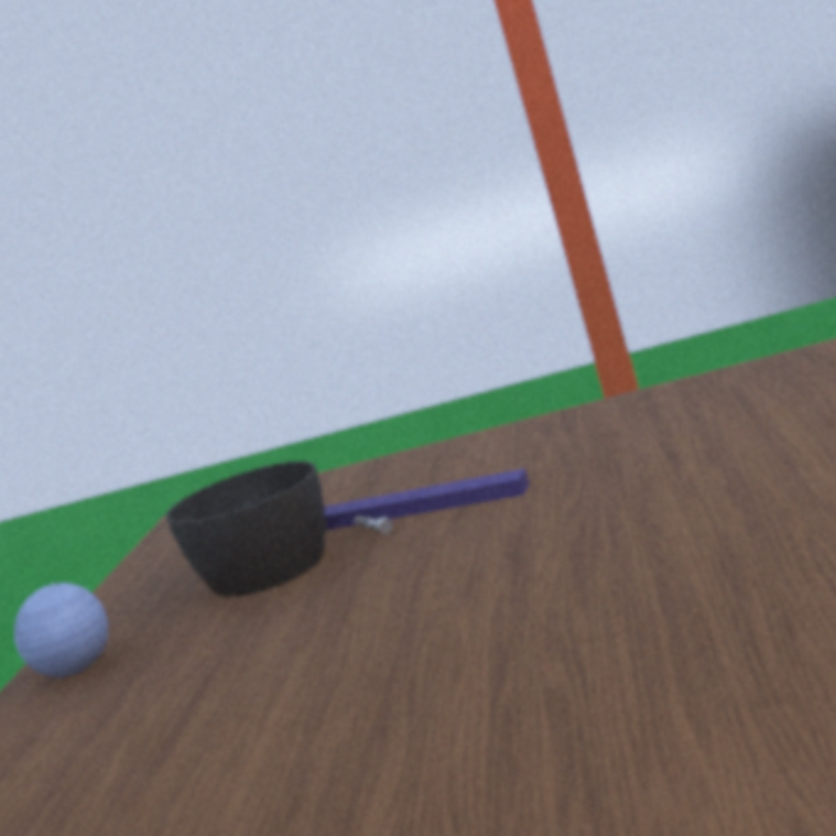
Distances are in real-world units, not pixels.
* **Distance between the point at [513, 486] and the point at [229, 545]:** 0.197 meters
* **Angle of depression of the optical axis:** 12 deg
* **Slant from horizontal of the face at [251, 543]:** 80 deg
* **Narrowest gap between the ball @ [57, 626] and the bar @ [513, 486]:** 0.163 meters
